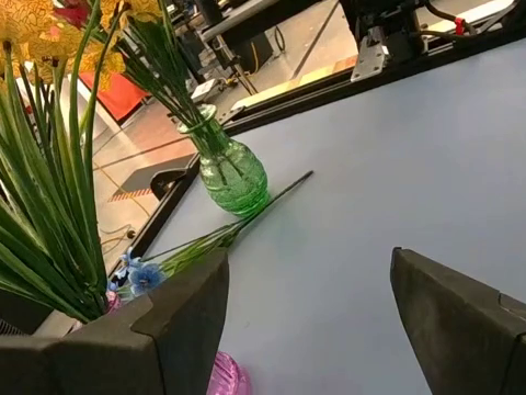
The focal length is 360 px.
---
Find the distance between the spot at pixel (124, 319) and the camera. 2.5 inches
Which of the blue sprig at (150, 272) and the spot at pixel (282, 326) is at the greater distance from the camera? The blue sprig at (150, 272)
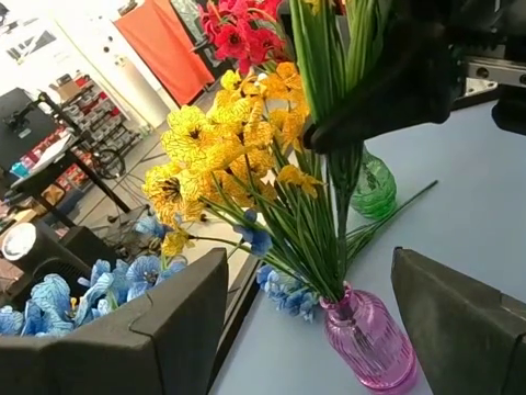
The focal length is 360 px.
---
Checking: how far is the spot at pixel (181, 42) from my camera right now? 216.7 inches
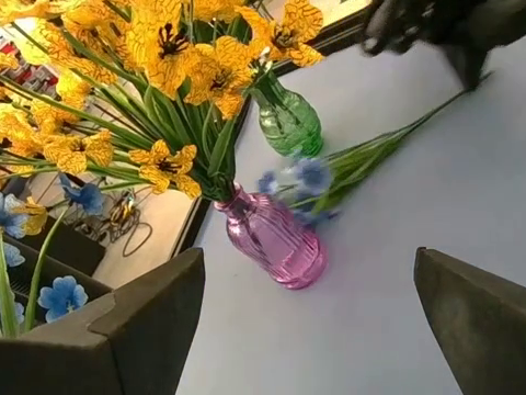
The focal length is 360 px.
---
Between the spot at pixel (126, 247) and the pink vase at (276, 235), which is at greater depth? The spot at pixel (126, 247)
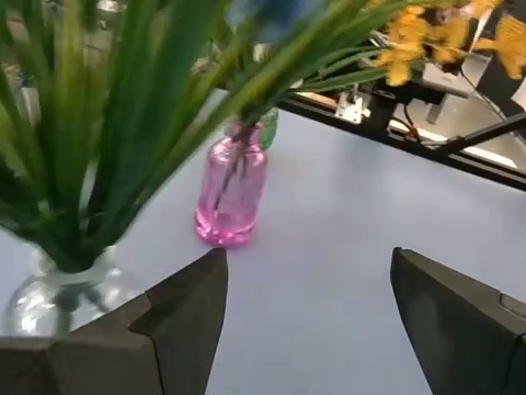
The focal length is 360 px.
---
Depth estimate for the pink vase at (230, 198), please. 13.5 inches
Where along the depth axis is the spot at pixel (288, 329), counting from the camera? 11.9 inches
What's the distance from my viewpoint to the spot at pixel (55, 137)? 4.6 inches
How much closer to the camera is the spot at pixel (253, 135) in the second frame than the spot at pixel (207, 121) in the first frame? 7.9 inches
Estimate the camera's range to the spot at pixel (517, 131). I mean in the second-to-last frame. 12.7 inches
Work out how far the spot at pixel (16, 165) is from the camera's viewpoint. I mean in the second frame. 111.3 inches
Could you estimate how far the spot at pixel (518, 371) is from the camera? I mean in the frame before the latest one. 2.5 inches
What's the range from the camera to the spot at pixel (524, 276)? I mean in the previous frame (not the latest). 9.9 inches
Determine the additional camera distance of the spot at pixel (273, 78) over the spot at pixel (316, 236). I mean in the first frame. 127.2 inches
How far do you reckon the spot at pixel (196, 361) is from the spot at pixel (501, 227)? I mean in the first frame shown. 10.6 inches
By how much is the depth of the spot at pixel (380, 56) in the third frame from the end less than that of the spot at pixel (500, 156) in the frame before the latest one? 5.1 inches
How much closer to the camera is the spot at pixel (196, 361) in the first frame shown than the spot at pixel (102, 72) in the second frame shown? 216.2 inches
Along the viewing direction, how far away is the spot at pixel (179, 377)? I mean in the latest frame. 2.7 inches
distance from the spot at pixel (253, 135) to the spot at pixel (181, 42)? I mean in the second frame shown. 233.9 inches
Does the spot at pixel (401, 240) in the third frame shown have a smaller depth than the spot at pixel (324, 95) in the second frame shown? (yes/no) No
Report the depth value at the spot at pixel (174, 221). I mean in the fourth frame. 15.0 inches
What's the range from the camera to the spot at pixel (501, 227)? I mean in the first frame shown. 10.2 inches
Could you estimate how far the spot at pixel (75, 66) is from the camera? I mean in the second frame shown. 214.2 inches
